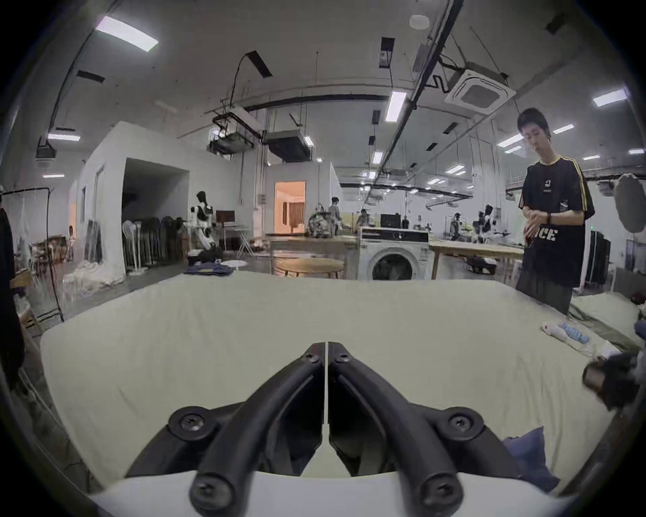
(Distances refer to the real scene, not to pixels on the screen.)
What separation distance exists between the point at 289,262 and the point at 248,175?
198.74 inches

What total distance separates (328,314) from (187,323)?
0.455 m

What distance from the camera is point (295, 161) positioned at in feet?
20.348

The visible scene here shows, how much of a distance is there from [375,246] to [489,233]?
366.3 centimetres

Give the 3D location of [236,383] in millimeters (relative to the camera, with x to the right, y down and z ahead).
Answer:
(-168, 241, 294)

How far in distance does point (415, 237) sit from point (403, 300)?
87.5 cm

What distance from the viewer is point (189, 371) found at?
293mm

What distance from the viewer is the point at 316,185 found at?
6243mm

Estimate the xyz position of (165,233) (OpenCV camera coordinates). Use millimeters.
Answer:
(-3835, -610, 3606)

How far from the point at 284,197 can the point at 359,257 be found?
6.041 meters

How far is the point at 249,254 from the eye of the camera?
497.4cm

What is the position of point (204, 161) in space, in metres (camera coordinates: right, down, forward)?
(-3.374, -2.769, 4.312)

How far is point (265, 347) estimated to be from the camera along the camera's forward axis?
16.69 inches

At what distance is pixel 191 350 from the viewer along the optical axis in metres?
0.354

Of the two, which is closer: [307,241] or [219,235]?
[307,241]

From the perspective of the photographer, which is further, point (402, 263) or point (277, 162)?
point (277, 162)

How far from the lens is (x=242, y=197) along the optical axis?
5822 mm

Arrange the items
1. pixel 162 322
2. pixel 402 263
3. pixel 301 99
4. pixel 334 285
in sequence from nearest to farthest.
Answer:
pixel 162 322 → pixel 334 285 → pixel 402 263 → pixel 301 99

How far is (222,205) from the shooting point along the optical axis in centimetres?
531.3

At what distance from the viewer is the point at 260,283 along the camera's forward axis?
0.912 meters

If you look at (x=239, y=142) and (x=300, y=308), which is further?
(x=239, y=142)

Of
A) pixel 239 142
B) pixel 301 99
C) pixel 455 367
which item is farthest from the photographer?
pixel 239 142

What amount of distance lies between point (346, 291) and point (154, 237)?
495.5cm
